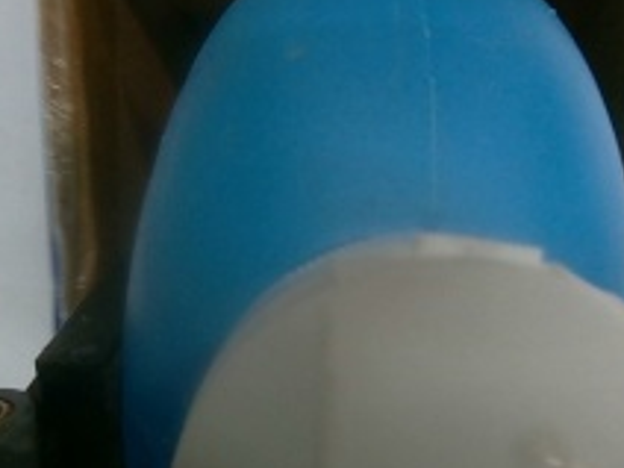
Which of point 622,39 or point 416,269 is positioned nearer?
point 416,269

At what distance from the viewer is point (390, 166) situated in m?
0.073

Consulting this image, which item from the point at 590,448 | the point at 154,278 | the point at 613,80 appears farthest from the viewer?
the point at 613,80

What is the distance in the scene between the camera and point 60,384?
8.4 centimetres

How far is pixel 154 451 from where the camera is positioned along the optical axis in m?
0.079

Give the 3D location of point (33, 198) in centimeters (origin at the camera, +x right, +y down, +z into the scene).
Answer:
(-11.9, -1.5, 26.9)

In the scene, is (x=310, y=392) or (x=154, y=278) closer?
(x=310, y=392)

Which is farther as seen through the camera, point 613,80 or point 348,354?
point 613,80

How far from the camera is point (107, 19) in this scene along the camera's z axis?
117 millimetres

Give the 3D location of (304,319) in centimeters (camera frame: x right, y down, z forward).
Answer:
(-0.1, 0.9, 6.4)

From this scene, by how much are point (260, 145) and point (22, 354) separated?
0.243m

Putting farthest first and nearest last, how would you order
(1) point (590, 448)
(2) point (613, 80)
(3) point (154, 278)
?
(2) point (613, 80), (3) point (154, 278), (1) point (590, 448)

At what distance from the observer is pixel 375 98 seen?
0.251 ft

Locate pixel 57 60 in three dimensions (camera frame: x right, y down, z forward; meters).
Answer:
(-0.041, -0.028, 0.101)

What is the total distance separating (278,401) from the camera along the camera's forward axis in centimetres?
6.1

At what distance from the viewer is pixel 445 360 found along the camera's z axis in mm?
60

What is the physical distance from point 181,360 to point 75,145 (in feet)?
0.156

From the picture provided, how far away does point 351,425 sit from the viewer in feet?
0.189

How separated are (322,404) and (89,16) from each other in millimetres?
82

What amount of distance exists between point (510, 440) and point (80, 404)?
56mm

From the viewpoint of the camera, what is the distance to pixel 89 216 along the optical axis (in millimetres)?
101

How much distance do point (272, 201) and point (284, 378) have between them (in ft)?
0.070

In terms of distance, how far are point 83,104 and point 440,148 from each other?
2.46 inches
